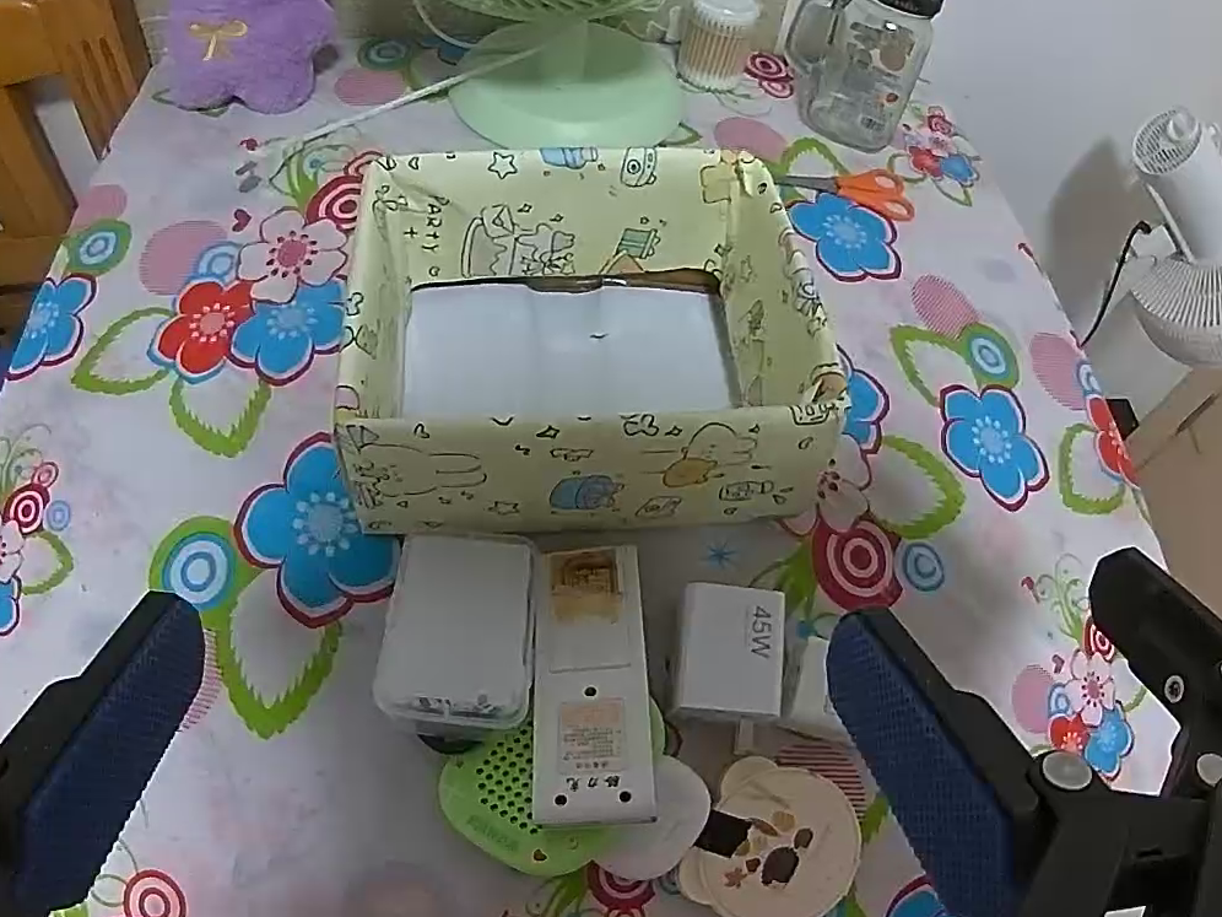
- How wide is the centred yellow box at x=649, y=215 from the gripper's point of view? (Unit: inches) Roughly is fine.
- ~8 in
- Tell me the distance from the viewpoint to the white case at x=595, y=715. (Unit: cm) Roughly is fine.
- ~26 cm
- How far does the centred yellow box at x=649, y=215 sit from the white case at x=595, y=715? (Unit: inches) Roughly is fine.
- ~9 in
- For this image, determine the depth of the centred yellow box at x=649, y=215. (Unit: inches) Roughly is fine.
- ~15 in
